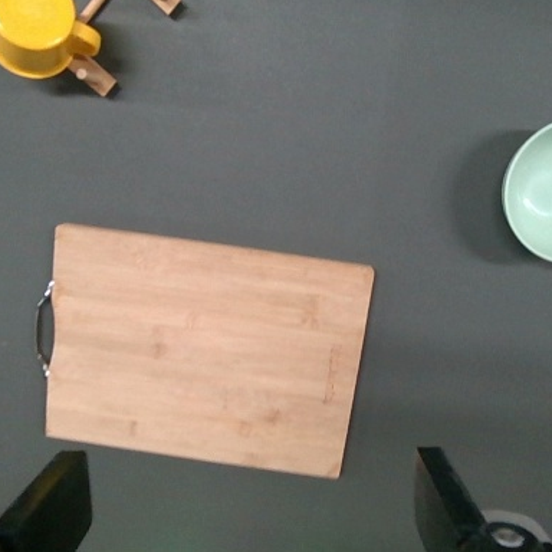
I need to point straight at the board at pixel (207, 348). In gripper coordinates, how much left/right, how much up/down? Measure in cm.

7.6 cm to the left, 5.4 cm down.

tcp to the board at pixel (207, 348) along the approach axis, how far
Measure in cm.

42.2 cm.

